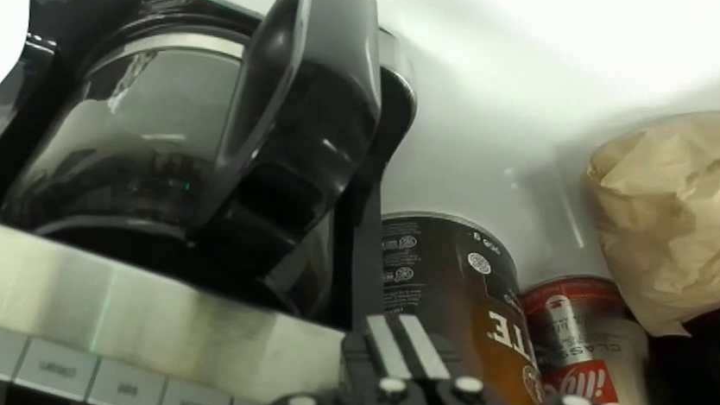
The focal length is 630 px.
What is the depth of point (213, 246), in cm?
21.4
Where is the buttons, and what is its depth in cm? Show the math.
Location: (56, 367)
Opposite edges: (22, 359), (90, 379)
Span in the image = √((90 − 22)² + (379 − 359)²) = 71 px
True span ≈ 1.6 cm
Depth = focal length × true span / span in the image = 630 × 1.6 / 71 = 14.2 cm
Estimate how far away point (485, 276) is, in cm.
42.2
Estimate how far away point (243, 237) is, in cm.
21.0
